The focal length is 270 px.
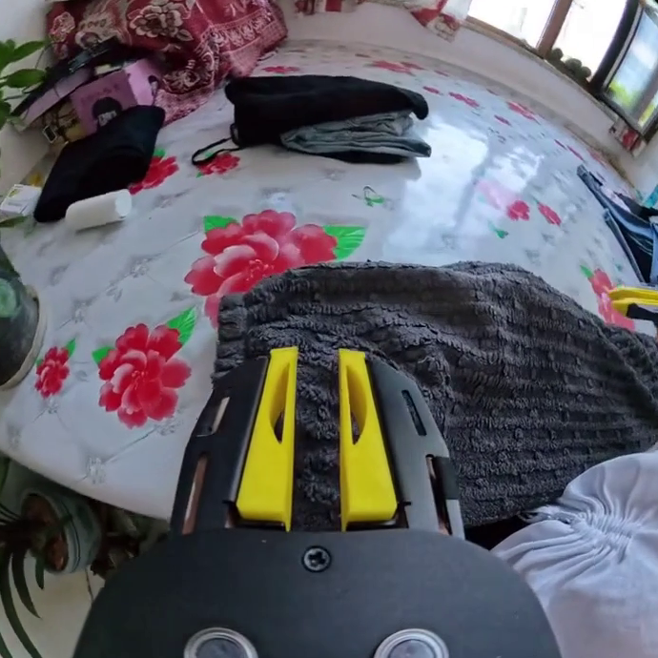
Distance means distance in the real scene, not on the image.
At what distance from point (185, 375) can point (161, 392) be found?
3.3cm

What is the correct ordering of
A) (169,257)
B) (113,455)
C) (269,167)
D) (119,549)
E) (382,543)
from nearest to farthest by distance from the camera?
(382,543), (113,455), (169,257), (269,167), (119,549)

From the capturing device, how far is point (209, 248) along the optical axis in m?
0.33

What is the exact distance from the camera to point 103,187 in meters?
0.35

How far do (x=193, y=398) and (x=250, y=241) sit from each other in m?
0.21

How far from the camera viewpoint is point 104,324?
0.27 meters

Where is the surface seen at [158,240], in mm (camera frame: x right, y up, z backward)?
(-243, 131, -330)

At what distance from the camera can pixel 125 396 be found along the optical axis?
23.9 centimetres

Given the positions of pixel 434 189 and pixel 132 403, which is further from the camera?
pixel 434 189

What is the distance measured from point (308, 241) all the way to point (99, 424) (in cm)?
34.1

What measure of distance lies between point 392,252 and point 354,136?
27.2 cm

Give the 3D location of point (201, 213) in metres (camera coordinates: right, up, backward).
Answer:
(-0.188, 0.176, -0.356)

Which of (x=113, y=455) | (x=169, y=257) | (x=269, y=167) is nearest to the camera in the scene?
(x=113, y=455)

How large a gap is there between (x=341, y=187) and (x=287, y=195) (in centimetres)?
8.9

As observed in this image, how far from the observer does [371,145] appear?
0.44 m

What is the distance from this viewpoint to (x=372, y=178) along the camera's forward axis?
421mm

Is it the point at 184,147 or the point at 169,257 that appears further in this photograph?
the point at 184,147

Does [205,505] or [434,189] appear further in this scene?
[434,189]

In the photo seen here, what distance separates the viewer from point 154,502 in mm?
203

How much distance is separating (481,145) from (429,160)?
27.2 cm

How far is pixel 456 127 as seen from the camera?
0.60 metres

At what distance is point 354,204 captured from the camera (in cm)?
38.5

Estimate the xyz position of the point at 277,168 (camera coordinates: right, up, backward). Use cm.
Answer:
(-8.5, 27.6, -41.1)
